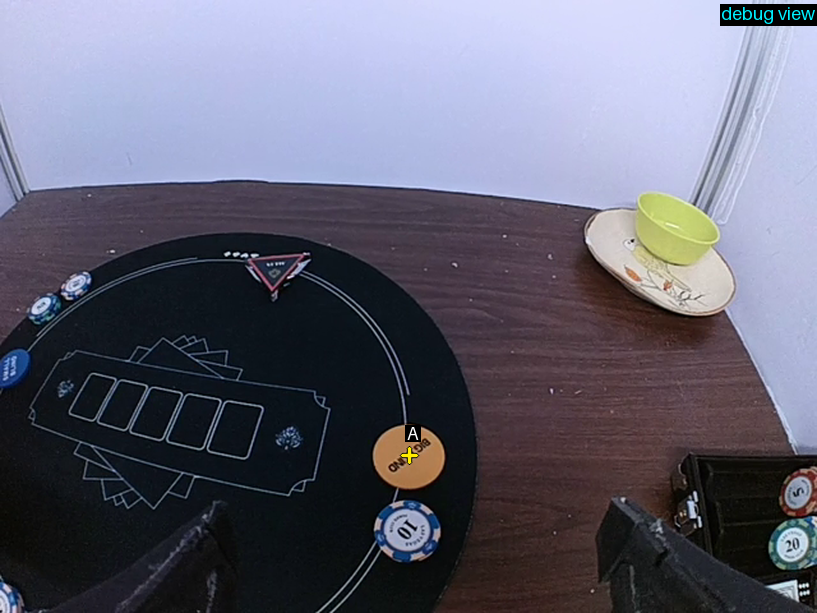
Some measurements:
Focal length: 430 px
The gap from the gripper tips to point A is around 0.20m.
